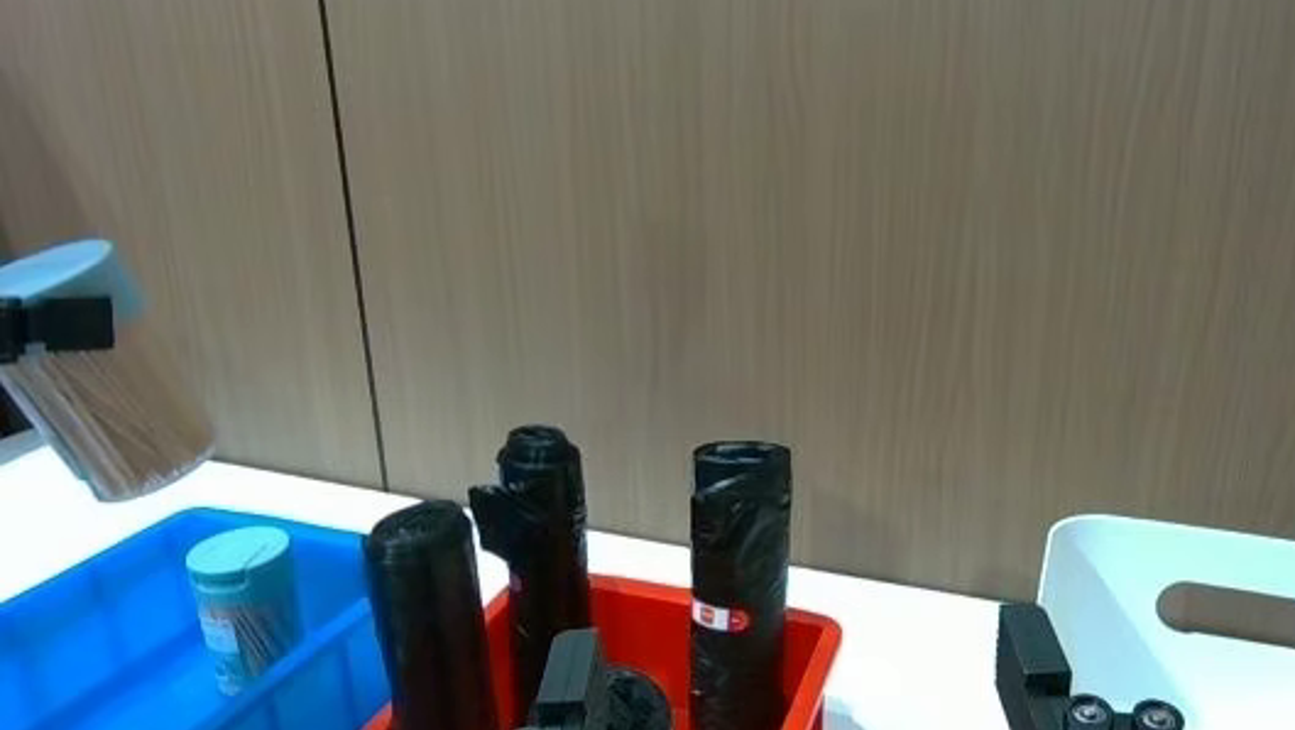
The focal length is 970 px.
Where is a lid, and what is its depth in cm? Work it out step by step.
Location: (231, 557)
Edge pixels: (187, 557), (285, 557)
Span in the image = 285 - 187 = 98 px
Actual span ~ 4.9 cm
Distance from the camera = focal length * actual span / span in the image = 970 * 4.9 / 98 = 48.5 cm
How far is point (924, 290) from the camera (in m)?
0.587
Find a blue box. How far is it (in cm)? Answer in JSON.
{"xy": [138, 716], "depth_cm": 50.6}
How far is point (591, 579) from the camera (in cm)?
51.5
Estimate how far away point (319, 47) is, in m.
0.662
